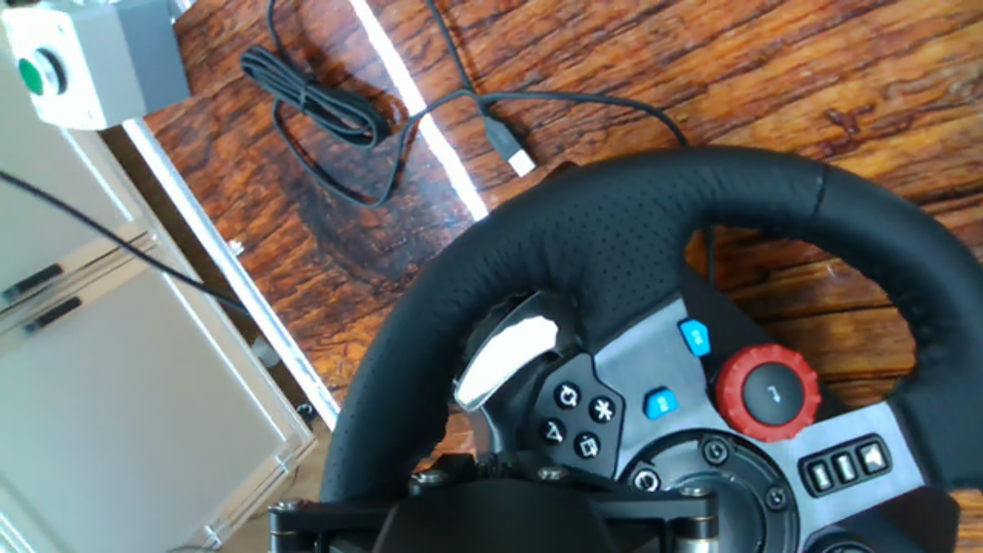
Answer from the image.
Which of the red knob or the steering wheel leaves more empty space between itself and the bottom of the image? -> the steering wheel
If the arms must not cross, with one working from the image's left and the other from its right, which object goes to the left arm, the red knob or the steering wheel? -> the steering wheel
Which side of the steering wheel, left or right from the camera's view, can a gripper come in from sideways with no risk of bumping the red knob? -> left
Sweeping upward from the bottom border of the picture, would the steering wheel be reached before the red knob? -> no
